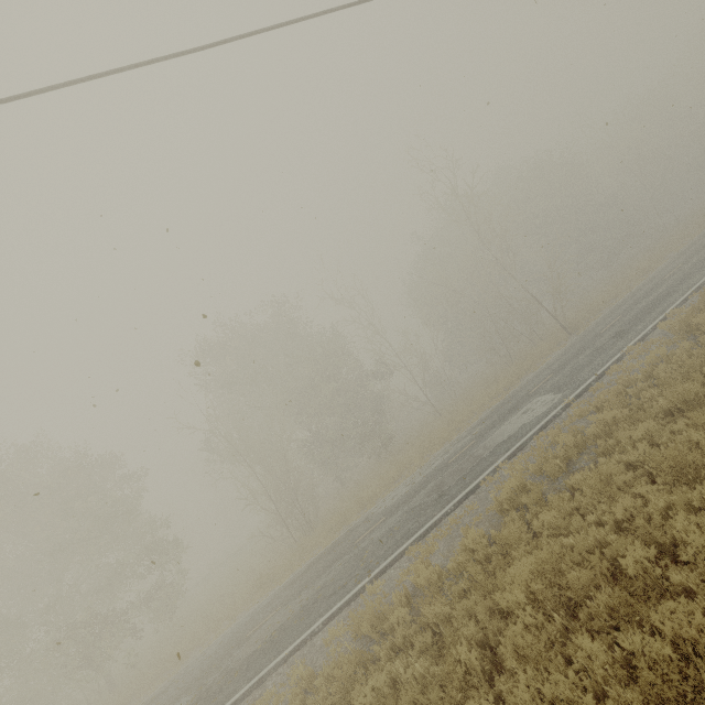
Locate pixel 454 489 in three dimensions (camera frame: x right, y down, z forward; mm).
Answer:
(3430, 4617, 11867)

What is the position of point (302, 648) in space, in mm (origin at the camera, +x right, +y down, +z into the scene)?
(-1354, 7991, 9523)

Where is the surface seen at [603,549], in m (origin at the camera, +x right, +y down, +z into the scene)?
(3.94, 3.09, 5.54)

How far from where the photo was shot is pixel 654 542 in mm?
5090

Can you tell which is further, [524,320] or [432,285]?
[432,285]

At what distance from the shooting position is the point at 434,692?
5137 mm

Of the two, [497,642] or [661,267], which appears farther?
[661,267]

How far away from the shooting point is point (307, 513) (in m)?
23.0

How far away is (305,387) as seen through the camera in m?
26.7

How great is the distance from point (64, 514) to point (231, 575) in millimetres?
14651

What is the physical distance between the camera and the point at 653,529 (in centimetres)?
512

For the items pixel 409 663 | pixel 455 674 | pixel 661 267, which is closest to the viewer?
pixel 455 674

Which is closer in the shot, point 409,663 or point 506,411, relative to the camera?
point 409,663

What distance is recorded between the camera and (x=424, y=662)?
5.84 metres

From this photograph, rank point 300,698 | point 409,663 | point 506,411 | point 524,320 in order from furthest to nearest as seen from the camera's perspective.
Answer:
point 524,320 > point 506,411 > point 300,698 > point 409,663

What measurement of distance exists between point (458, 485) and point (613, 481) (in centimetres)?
578

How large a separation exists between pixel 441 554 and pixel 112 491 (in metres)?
25.8

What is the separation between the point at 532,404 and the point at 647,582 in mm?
10414

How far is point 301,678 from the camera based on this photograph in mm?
7758

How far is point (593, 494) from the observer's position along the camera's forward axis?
6660mm

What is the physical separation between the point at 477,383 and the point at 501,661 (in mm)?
26758
